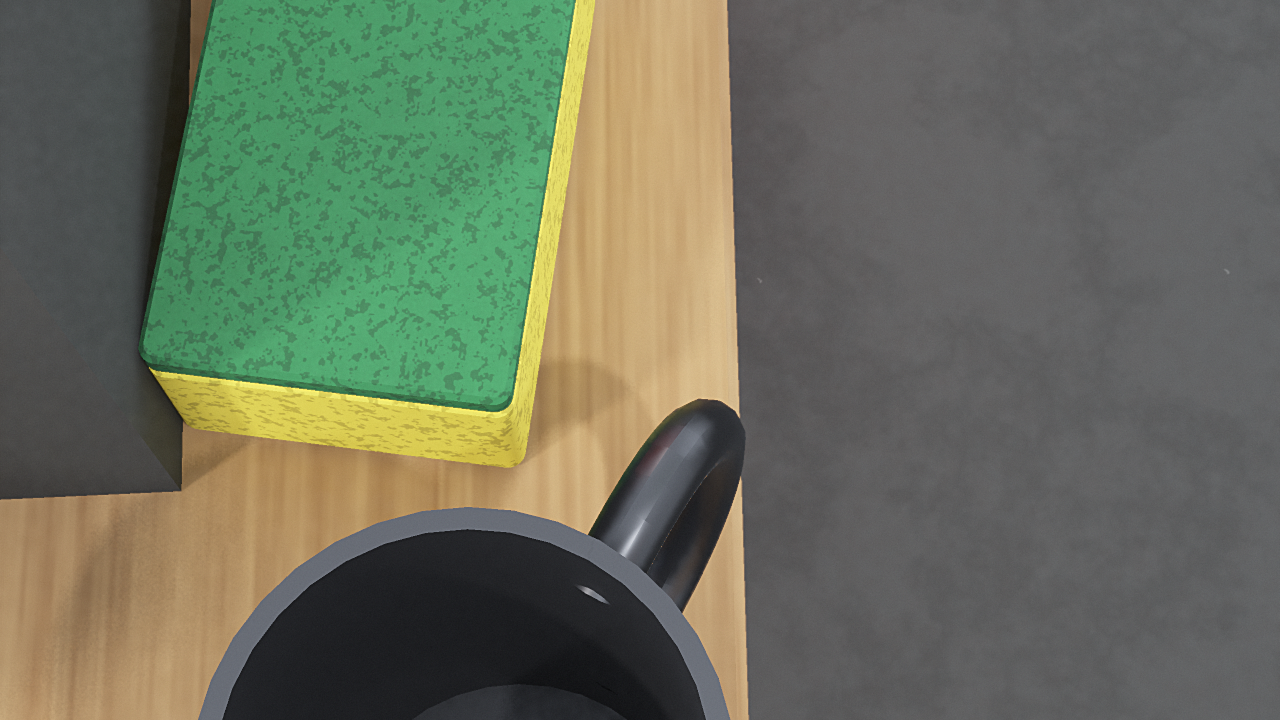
- the point at 501,160 camera range: 400 millimeters.
- the mug near 505,606 range from camera: 349 millimeters.
- measured distance the mug near 505,606 to the point at 5,272: 87 millimeters.
- front-most of the point at 365,374, the point at 230,713: The point at 230,713.
- the point at 1241,240 camera depth: 1280 millimeters.
- the point at 749,118 vs the point at 80,193 closest: The point at 80,193.
- the point at 5,272 depth (from camera): 318 millimeters.
